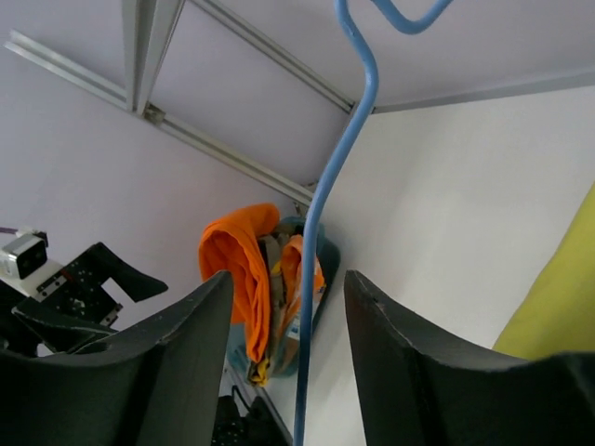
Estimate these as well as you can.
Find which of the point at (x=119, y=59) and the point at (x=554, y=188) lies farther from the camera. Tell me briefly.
The farther one is the point at (x=119, y=59).
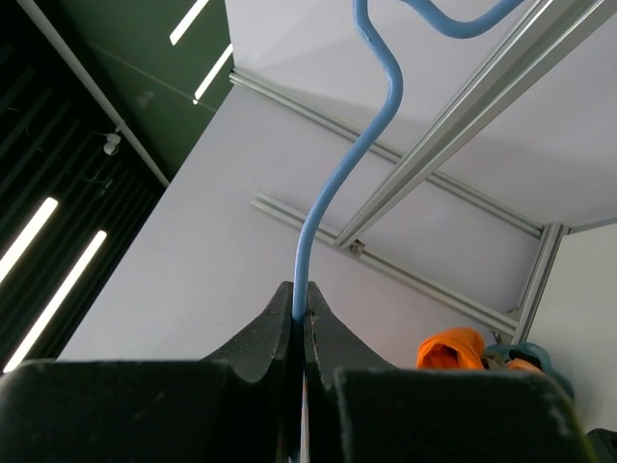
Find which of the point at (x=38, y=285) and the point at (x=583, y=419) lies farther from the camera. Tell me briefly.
The farther one is the point at (x=38, y=285).
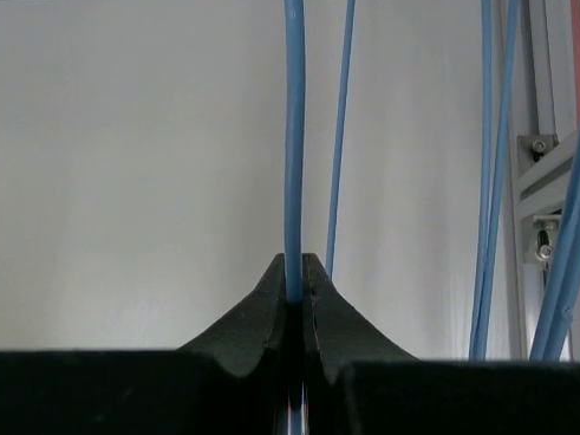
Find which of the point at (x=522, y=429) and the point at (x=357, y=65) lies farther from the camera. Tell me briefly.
The farther one is the point at (x=357, y=65).
